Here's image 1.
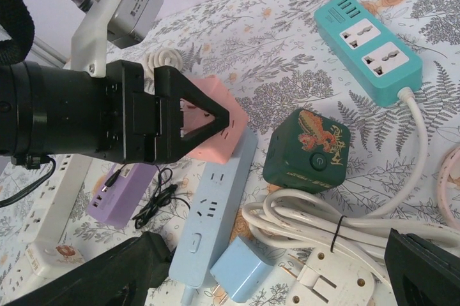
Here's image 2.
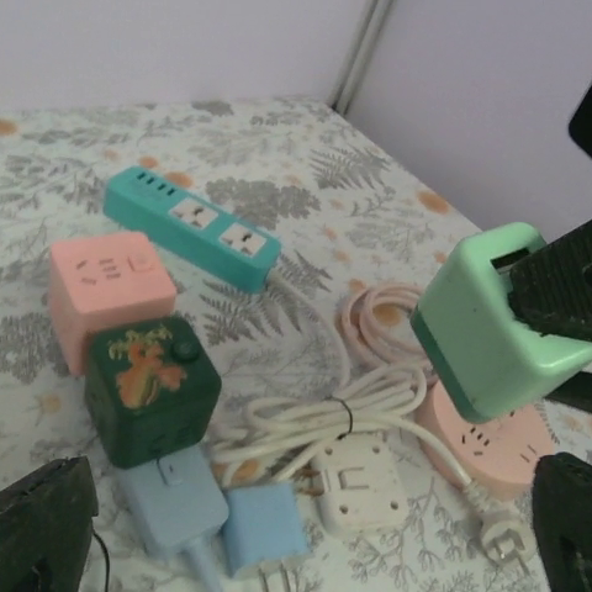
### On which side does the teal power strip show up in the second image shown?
left

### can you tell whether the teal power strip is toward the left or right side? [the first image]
right

